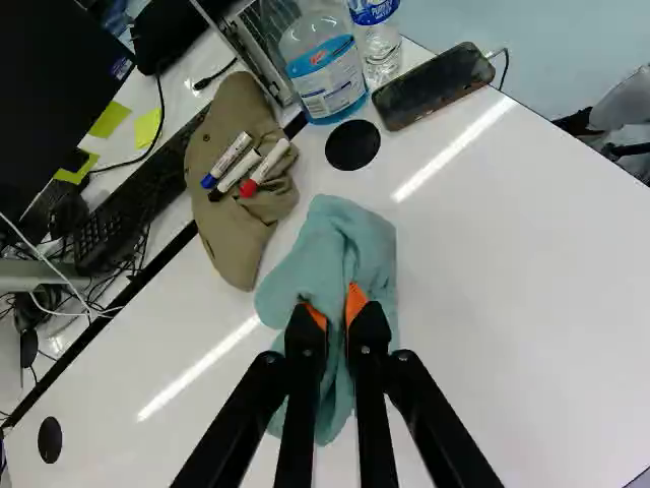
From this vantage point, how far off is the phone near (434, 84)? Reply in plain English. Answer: From where the picture was taken, the phone near (434, 84) is about 35.3 cm away.
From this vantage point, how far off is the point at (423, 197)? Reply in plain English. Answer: From where the picture was taken, the point at (423, 197) is about 33.7 cm away.
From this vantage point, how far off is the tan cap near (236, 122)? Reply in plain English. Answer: From where the picture was taken, the tan cap near (236, 122) is about 40.9 cm away.
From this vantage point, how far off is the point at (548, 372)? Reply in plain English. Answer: From where the picture was taken, the point at (548, 372) is about 25.6 cm away.
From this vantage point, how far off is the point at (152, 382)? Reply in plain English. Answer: From where the picture was taken, the point at (152, 382) is about 41.2 cm away.
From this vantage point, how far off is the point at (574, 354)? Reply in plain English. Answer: From where the picture was taken, the point at (574, 354) is about 25.3 cm away.
